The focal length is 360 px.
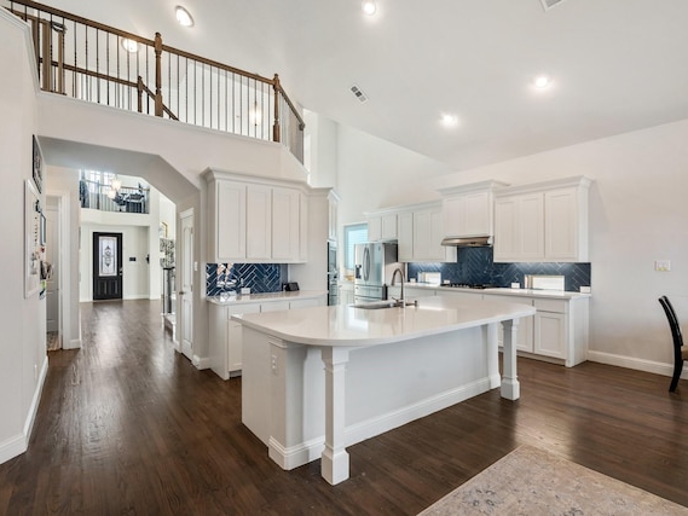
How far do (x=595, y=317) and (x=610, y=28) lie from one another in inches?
131

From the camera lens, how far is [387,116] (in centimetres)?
520

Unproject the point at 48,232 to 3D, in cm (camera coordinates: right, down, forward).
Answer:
(-470, -40, 571)

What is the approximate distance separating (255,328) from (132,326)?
19.4ft

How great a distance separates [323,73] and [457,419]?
4.38 meters

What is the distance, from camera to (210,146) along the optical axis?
4.47 metres

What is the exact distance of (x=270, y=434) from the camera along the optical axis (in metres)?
2.46

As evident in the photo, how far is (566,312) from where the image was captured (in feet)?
14.5

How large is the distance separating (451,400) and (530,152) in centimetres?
392

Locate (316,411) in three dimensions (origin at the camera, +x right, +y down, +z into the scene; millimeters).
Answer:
(-186, 1028, 2409)

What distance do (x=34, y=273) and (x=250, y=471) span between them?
8.40 feet

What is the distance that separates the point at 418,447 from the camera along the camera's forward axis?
100 inches

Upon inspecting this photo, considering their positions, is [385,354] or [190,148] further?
[190,148]

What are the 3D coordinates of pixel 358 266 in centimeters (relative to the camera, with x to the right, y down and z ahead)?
(31, 18, 778)

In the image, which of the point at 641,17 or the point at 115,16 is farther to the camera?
the point at 115,16

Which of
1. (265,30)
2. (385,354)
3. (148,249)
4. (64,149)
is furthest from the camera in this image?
(148,249)

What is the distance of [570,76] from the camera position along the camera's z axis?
12.4ft

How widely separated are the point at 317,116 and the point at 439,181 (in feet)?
13.0

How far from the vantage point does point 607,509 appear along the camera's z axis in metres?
1.92

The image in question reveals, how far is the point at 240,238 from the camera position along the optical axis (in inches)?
173

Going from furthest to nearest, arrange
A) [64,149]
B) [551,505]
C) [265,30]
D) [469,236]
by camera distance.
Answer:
[469,236], [265,30], [64,149], [551,505]

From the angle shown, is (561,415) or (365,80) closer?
(561,415)

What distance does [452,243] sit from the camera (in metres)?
5.85
